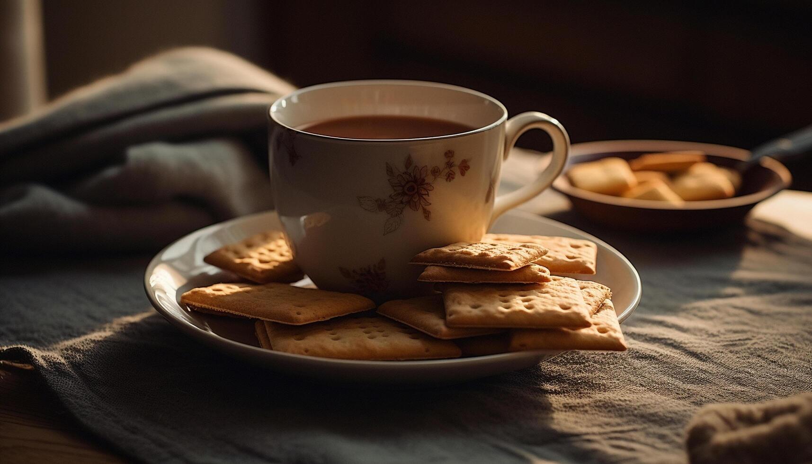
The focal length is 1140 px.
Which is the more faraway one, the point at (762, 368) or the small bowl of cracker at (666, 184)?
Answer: small bowl of cracker at (666, 184)
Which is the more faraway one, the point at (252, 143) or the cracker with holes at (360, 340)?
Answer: point at (252, 143)
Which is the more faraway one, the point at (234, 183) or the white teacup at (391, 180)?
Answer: point at (234, 183)
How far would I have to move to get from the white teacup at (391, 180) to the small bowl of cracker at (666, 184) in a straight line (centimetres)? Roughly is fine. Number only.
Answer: 21
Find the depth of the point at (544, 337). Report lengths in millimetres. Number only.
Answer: 363
